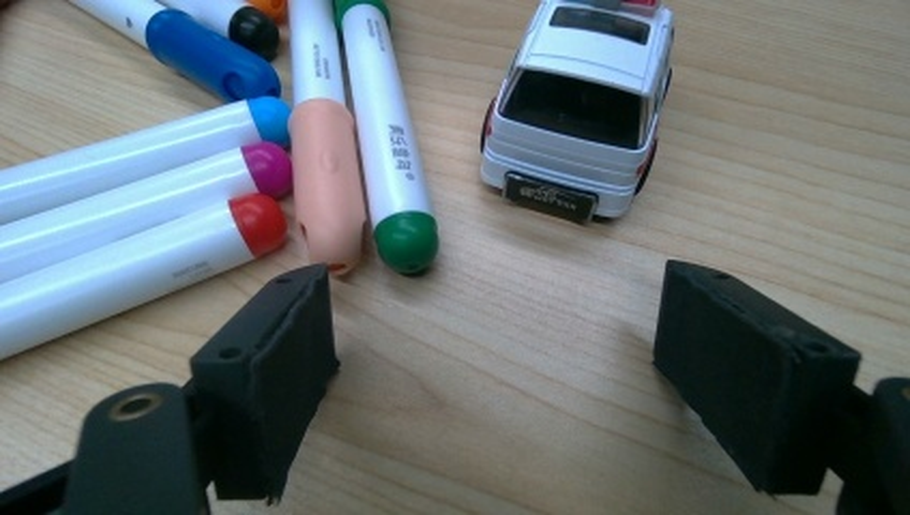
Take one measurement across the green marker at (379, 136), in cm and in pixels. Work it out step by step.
True size: about 1.4 cm
Opposite edges: (360, 140), (412, 131)
Size in pixels = sqrt((412 - 360)^2 + (140 - 131)^2) = 53 px
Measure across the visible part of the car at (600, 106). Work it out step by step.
True size: about 3.6 cm
Opposite edges: (502, 82), (657, 121)
Size in pixels = sqrt((657 - 502)^2 + (121 - 82)^2) = 160 px
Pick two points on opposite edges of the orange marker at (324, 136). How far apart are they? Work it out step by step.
True size: about 1.5 cm
Opposite edges: (293, 140), (352, 133)
Size in pixels = sqrt((352 - 293)^2 + (140 - 133)^2) = 59 px
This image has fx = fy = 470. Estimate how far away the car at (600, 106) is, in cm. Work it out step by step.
Distance from the camera = focal length * true size / size in pixels = 470 * 3.6 / 160 = 10.6 cm
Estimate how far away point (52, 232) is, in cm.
10.7
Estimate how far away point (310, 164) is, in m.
0.11
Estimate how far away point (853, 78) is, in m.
0.15
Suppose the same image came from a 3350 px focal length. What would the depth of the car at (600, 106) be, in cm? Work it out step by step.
Distance from the camera = focal length * true size / size in pixels = 3350 * 3.6 / 160 = 75.4 cm
